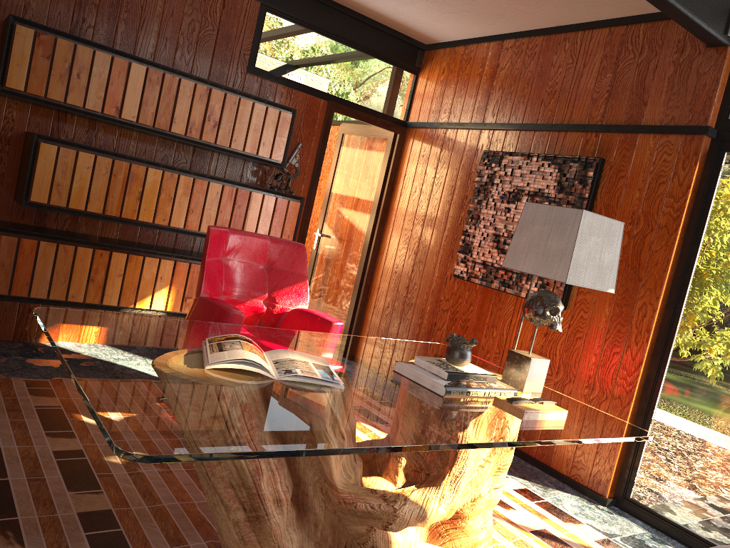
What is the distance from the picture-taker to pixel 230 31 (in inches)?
160

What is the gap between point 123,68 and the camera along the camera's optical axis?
3.45 meters

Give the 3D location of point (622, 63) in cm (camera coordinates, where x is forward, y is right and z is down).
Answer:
(352, 144, -117)

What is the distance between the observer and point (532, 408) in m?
2.11

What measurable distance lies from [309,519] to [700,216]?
2384mm

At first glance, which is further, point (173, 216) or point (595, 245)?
point (173, 216)

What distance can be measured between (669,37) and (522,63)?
3.23 feet

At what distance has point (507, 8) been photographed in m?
3.81

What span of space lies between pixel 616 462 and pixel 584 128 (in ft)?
6.08

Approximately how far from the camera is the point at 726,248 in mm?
3030

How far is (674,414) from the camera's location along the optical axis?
3.12 m

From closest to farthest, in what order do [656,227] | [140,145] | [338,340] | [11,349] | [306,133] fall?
[338,340] → [656,227] → [11,349] → [140,145] → [306,133]

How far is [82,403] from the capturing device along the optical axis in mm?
3010

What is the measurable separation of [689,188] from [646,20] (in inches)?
39.2

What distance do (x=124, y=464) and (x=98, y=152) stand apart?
181cm

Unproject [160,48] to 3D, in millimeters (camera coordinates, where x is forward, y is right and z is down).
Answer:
(3835, -1243, -1369)

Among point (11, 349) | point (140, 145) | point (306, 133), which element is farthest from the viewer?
point (306, 133)

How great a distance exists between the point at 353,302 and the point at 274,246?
1.89 meters

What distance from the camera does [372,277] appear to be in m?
5.10

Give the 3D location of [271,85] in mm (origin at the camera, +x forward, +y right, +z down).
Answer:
(4290, -636, -1275)

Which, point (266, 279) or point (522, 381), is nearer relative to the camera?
point (522, 381)

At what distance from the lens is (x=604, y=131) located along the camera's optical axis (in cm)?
354
